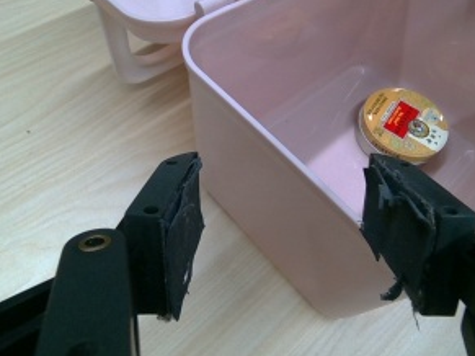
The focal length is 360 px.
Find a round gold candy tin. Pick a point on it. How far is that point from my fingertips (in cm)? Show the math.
Where the fingertips would meet: at (284, 186), depth ~ 11.4 cm
Round gold candy tin: at (402, 131), depth ~ 27.9 cm
Forward = object depth - fingertip depth = 27.9 - 11.4 = 16.5 cm
Right of the fingertips ~ 10.7 cm
Down from the fingertips ~ -3.3 cm
Distance = sqrt(forward**2 + right**2 + down**2) = sqrt(16.5**2 + 10.7**2 + (-3.3)**2) = 19.9 cm
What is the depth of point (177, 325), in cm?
21.6
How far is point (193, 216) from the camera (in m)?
0.093
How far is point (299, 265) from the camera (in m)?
0.201
